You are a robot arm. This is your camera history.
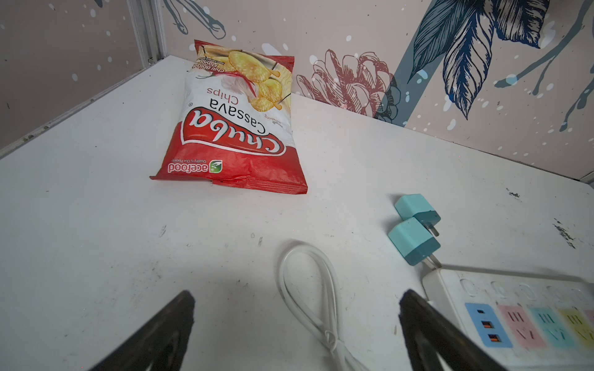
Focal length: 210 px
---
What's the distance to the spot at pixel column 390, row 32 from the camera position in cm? 43.7cm.
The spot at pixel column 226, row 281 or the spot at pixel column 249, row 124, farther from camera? The spot at pixel column 249, row 124.
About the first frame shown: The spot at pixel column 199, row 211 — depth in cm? 23.7cm.
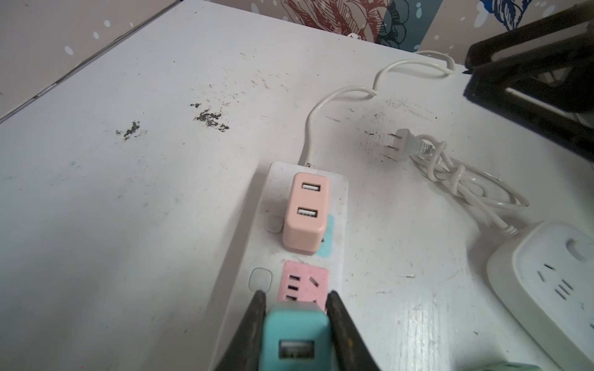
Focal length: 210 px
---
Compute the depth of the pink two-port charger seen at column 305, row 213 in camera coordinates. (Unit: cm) 13.1cm.
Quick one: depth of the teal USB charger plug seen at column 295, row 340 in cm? 7.2cm.
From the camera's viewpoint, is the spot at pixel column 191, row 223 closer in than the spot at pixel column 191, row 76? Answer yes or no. Yes.
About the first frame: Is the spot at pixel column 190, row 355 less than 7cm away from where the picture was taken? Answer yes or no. No.
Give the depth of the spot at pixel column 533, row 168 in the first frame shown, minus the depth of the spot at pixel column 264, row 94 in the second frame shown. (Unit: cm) 24.5cm.
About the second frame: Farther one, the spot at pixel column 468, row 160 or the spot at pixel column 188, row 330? The spot at pixel column 468, row 160.
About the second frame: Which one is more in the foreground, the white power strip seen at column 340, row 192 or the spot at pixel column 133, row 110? The white power strip seen at column 340, row 192.
